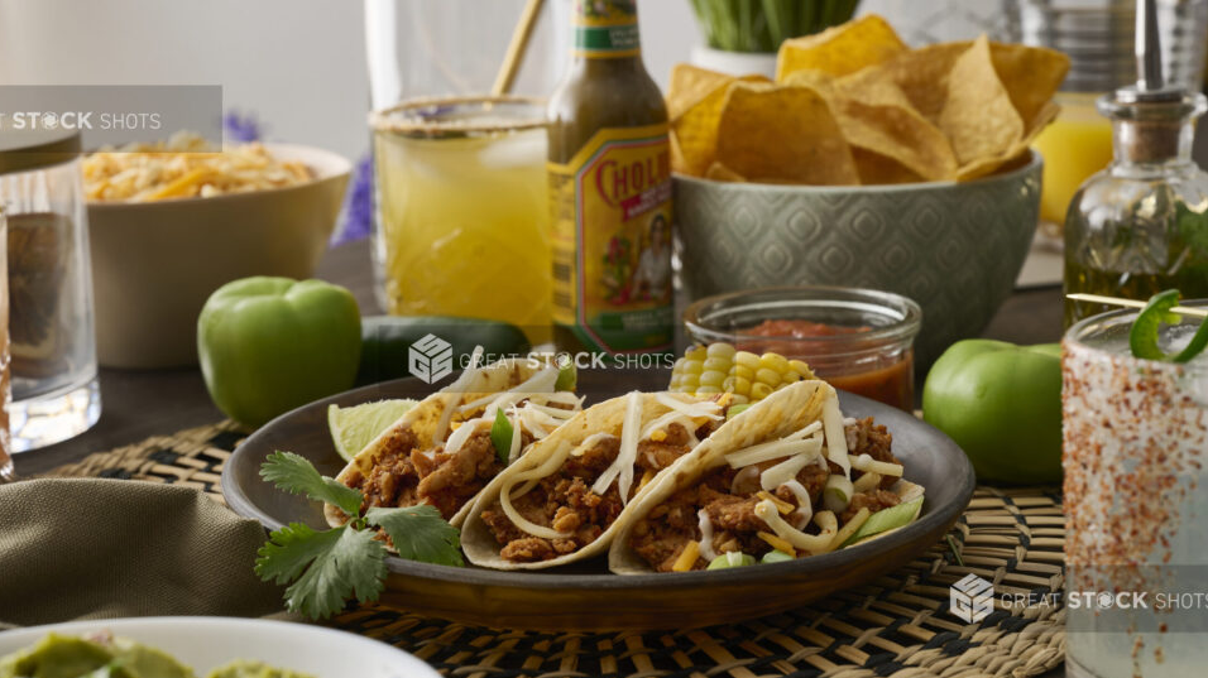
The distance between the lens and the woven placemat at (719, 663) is 28.6 inches.
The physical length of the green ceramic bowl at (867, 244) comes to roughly 5.9 inches.
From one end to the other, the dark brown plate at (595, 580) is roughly 8.8 inches.
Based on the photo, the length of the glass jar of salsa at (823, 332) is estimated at 3.6 inches.
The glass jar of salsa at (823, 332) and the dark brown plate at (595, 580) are 9.7 inches apart.
